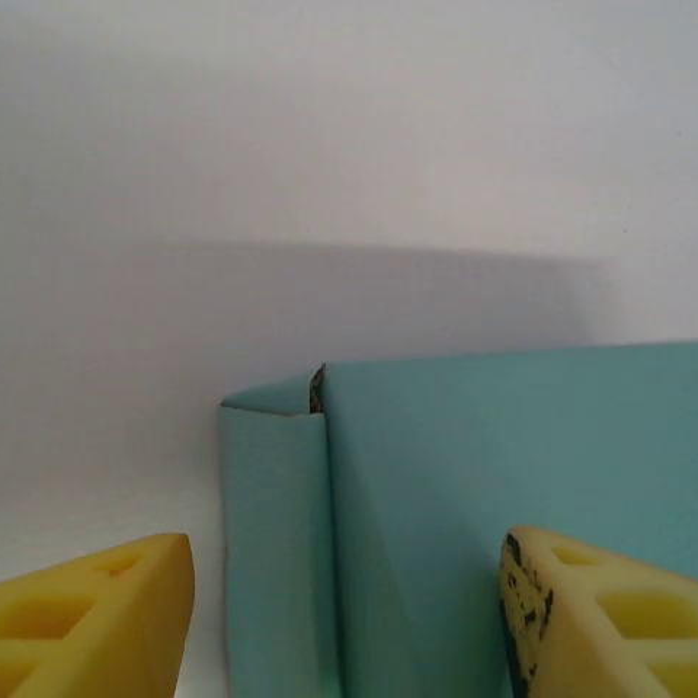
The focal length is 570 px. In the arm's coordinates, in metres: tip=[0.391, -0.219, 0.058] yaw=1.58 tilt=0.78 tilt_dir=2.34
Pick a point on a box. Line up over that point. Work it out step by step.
Box: at (516, 495)
Spot straight below the gripper: (322, 549)
Gap right in the image ≈ 0.037 m
Gap up in the image ≈ 0.008 m
Image right, in the arm's axes = (cos(yaw), sin(yaw)) = (cos(1.58), sin(1.58)) = (-0.009, 1.000)
Image up, in the arm's axes = (-sin(yaw), cos(yaw)) = (-1.000, -0.009)
Move = gap right × image right + gap up × image up = 0.037 × (-0.009, 1.000) + 0.008 × (-1.000, -0.009) = (-0.008, 0.037) m
Goal = tip + move = (0.391, -0.219) + (-0.008, 0.037) = (0.383, -0.182) m
Distance to move = √((-0.008)² + 0.037²) = 0.038 m
Already lined up (within 0.02 m)? 0.038 ≥ 0.02, so no
